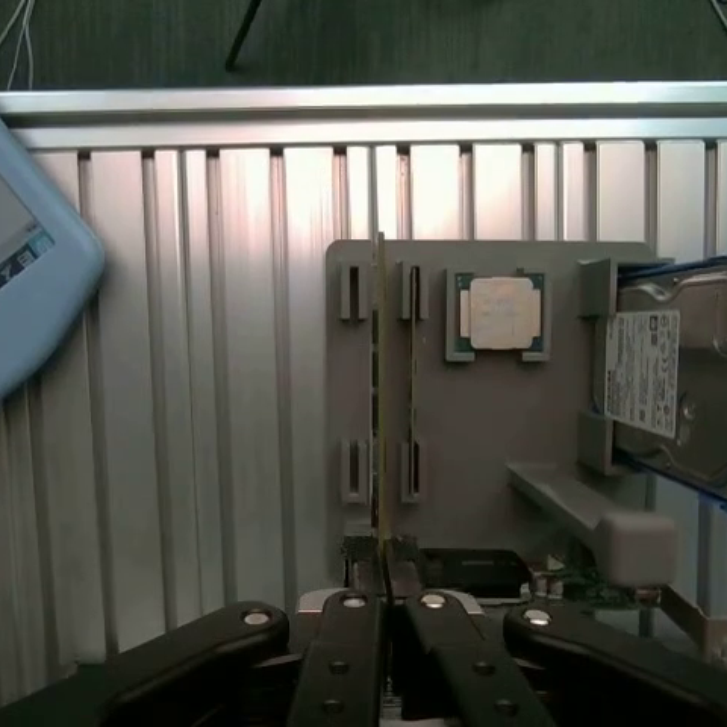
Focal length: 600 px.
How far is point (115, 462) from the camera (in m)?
0.38
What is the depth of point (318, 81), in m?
1.17
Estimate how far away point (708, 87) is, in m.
0.38
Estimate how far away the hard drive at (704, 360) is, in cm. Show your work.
Real size ≈ 10.1 cm
Edge pixels: (697, 488), (710, 262)
Size in pixels = √((710 - 697)² + (488 - 262)²) = 226 px
Depth = focal length · real size / size in pixels = 600 · 10.1 / 226 = 26.8 cm
